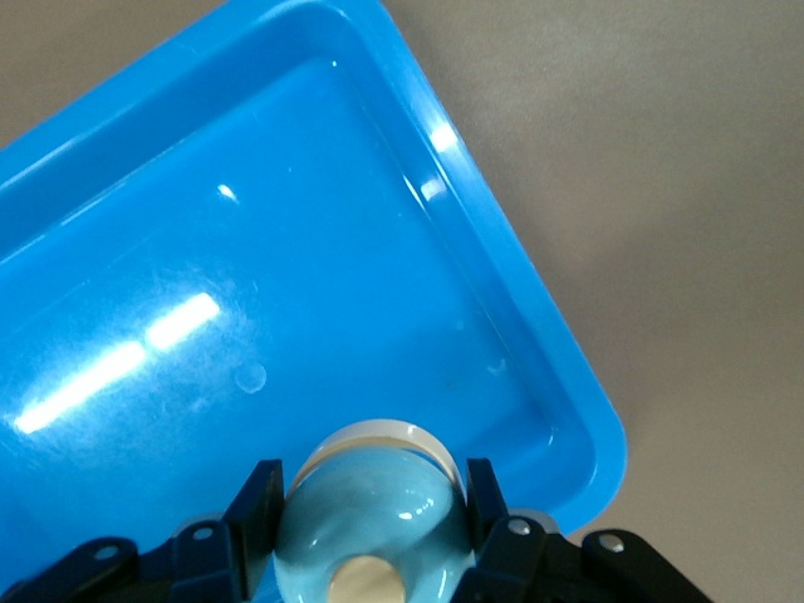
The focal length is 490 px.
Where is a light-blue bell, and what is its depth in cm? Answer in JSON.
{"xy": [364, 521], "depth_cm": 12.6}
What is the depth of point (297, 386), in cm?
23.7
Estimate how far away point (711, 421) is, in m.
0.245
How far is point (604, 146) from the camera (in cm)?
22.8
